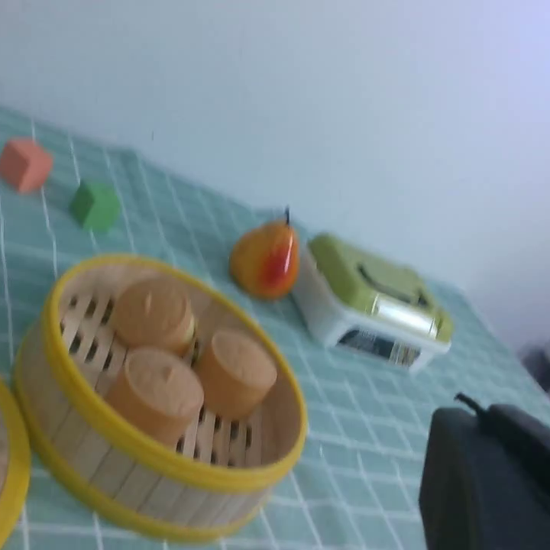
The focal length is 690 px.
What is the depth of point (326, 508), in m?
0.557
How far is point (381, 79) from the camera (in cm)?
92.6
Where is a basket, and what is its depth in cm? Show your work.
Location: (183, 491)
Edges: (38, 320), (275, 483)
Size in the image = √((275 - 38)² + (483 - 320)²) = 288 px
True size ≈ 19.5 cm
Depth = focal length · true size / size in the image = 690 · 19.5 / 288 = 46.7 cm
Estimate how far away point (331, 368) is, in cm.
75.6
